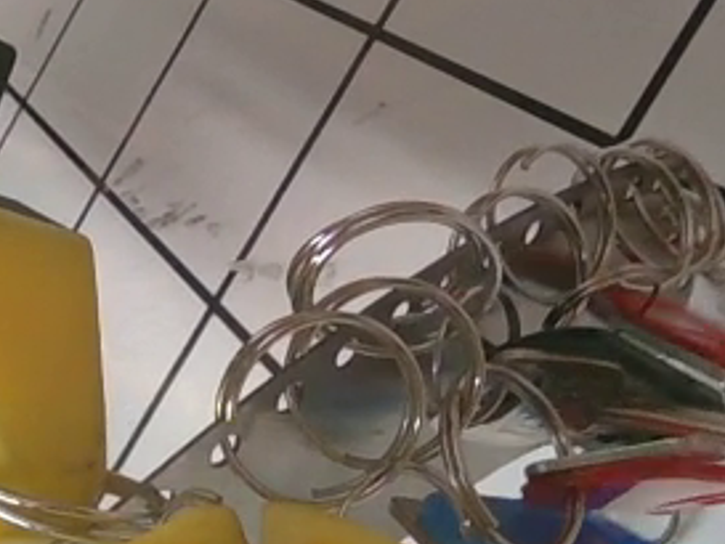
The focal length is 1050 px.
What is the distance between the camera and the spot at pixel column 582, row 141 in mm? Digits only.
262
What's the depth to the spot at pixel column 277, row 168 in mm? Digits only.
337
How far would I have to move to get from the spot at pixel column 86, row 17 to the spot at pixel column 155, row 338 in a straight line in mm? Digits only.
184
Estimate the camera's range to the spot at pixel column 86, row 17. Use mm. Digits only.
461
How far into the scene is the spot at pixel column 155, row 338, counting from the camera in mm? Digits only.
353
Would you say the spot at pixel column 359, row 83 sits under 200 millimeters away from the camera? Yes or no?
no
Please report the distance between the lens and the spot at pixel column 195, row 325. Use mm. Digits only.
341
